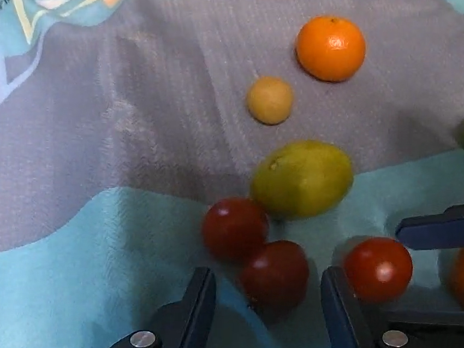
With fake shallow focus locked on the nearest part of the scene, which of the red tomato at (274, 276) or the small tan fruit at (270, 100) would look crisper? The red tomato.
If the two objects were actually the same size, which would look bigger in the image, the small tan fruit at (270, 100) or the red tomato at (274, 276)? The red tomato.
If the picture were flipped upside down, would the small tan fruit at (270, 100) be below the yellow-green fruit at (302, 176)? Yes.
